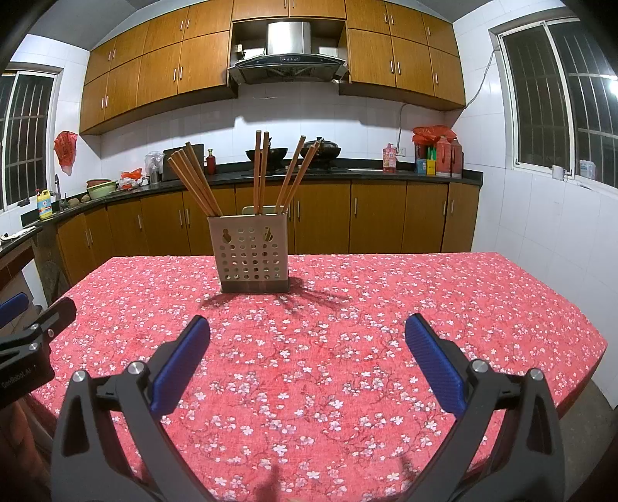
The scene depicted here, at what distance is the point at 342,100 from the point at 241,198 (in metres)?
1.292

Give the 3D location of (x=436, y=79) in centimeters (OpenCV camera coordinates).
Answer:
(111.2, -149.0, 142.0)

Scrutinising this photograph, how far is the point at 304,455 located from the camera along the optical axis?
0.154 meters

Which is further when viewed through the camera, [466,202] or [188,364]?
[466,202]

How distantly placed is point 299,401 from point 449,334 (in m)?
0.234

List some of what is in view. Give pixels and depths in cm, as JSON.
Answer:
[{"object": "pale perforated utensil holder", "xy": [249, 258], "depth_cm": 40.0}]

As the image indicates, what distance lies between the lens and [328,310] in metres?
0.374

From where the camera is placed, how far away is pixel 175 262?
53.9cm

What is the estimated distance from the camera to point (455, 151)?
1672 millimetres

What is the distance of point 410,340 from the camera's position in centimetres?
10.4

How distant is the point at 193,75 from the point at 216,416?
2028mm

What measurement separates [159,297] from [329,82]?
7.048 ft

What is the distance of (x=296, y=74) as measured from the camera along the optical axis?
1524mm

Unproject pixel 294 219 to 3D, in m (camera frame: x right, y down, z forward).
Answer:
(-0.093, -0.215, 1.582)

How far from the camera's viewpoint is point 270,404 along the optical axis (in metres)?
0.210

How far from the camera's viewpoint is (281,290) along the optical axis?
428mm

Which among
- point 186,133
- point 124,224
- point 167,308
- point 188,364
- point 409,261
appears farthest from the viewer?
point 186,133

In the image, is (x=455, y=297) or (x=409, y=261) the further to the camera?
(x=409, y=261)
